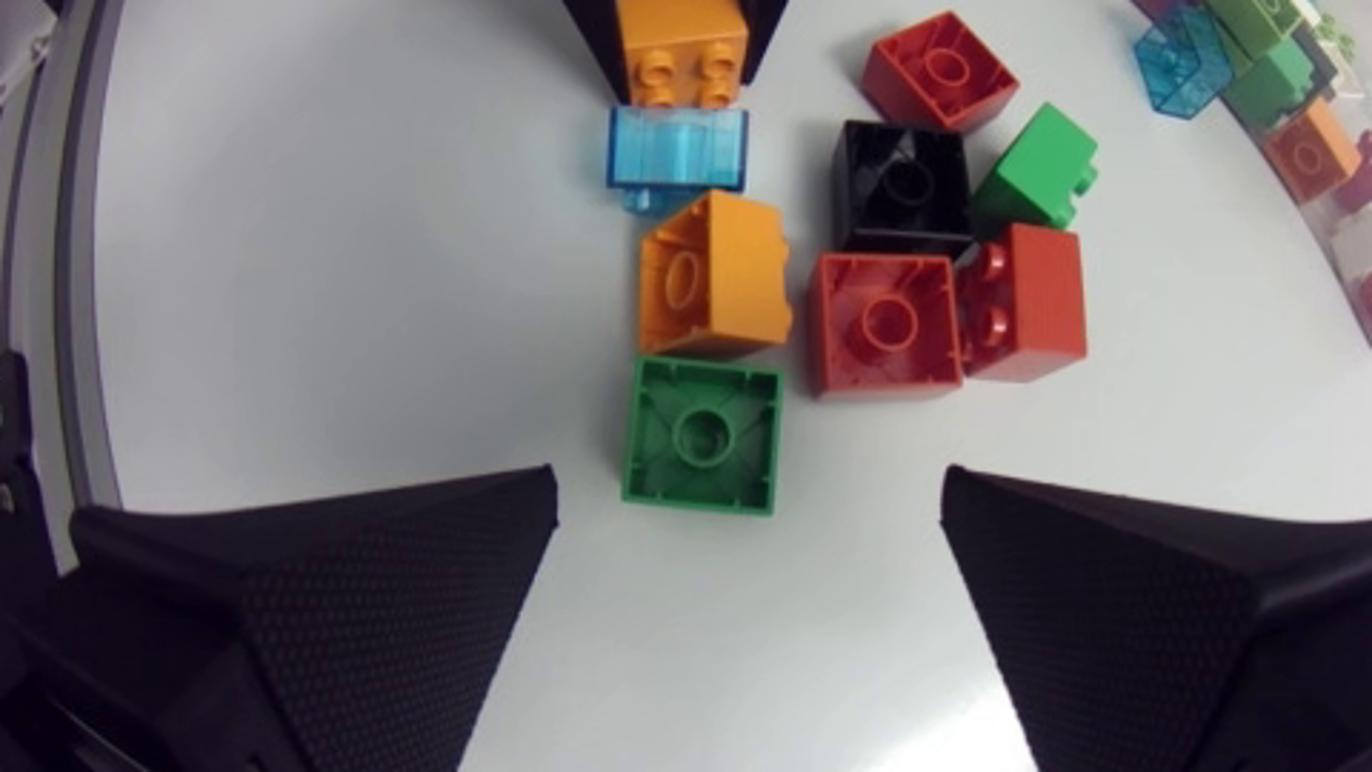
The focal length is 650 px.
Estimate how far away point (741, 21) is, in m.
0.155
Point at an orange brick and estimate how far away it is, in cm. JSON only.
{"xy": [678, 21], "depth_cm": 15.4}
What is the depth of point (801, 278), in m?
0.169
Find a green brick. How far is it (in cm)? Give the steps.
Position in the image: (704, 404)
Opposite edges: (630, 428), (778, 442)
Apparent size = sqrt((778 - 630)^2 + (442 - 428)^2) = 149 px
Actual size ≈ 3.2 cm
Depth = focal length * actual size / apparent size = 650 * 3.2 / 149 = 14.0 cm
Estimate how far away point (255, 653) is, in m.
0.035
